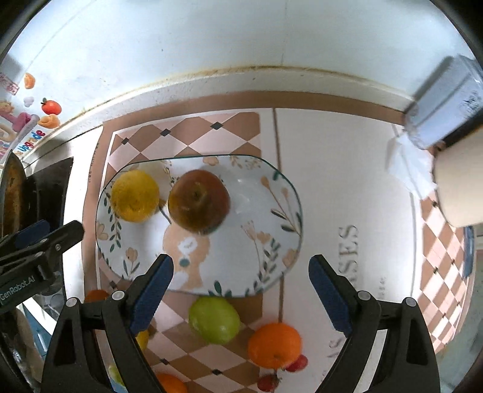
(1) distance from camera to the orange at [275, 345]?
a) 24 mm
b) 154 mm
c) 45 mm
d) 83 mm
Solution: b
(2) Could a parallel gripper set to 100 mm close around the brown fruit at [198, 201]?
a) Yes
b) No
Solution: a
(3) What is the direct line distance between the brown fruit at [198, 201] and the yellow fruit at [135, 194]?
a) 75 mm
b) 41 mm
Solution: a
